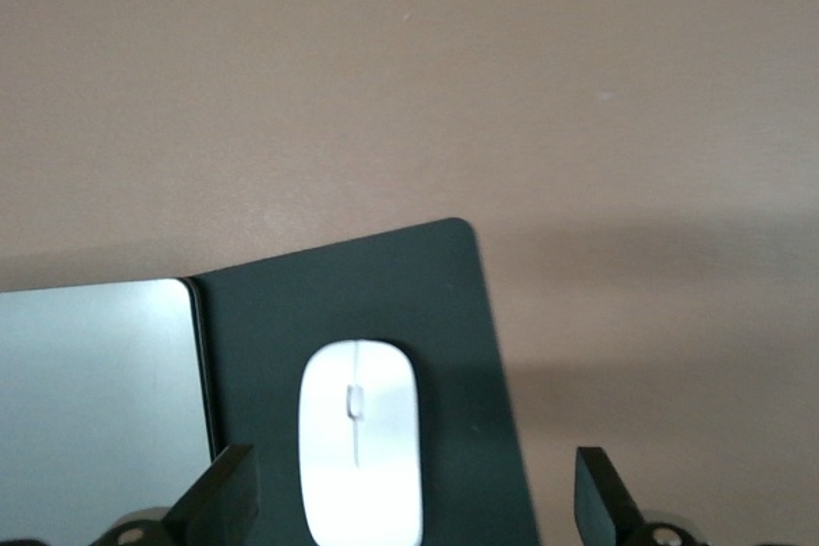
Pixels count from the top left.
Question: How far must I push the gripper forward so the fingertips line up with the mouse near (357, 411)? Answer in a sentence.
Answer: The forward distance from the fingertips along the gripper's pointing direction to the mouse near (357, 411) is 93 millimetres.

Question: hand lined up w/ the mouse near (357, 411) to within 50 millimetres? Answer yes or no.
Answer: Yes

